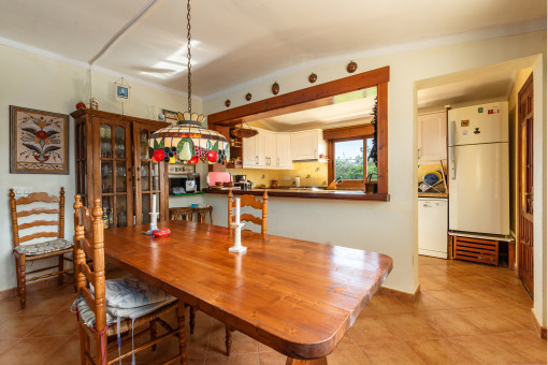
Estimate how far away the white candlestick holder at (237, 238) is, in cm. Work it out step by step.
Opposite edges: (241, 222), (236, 253)
Real span: about 18.7 cm
Span in pixels = sqrt((241 - 236)^2 + (253 - 222)^2) = 31 px
Focal length: about 250 px
Distance from the camera = focal length * real span / span in pixels = 250 * 18.7 / 31 = 150.8 cm
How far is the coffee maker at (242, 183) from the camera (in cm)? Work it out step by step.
Opposite edges: (233, 183), (252, 183)
Real span: about 32.5 cm
Span in pixels = 252 - 233 = 19 px
Distance from the camera = focal length * real span / span in pixels = 250 * 32.5 / 19 = 427.6 cm
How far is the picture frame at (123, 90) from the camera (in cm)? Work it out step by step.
Opposite edges: (121, 77), (123, 102)
Real span: about 31.2 cm
Span in pixels = sqrt((123 - 121)^2 + (102 - 77)^2) = 25 px
Distance from the camera = focal length * real span / span in pixels = 250 * 31.2 / 25 = 312.0 cm
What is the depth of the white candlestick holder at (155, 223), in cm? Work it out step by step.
Opposite edges: (152, 211), (151, 233)
Real span: about 17.1 cm
Span in pixels = sqrt((152 - 151)^2 + (233 - 211)^2) = 22 px
Distance from the camera = focal length * real span / span in pixels = 250 * 17.1 / 22 = 194.3 cm
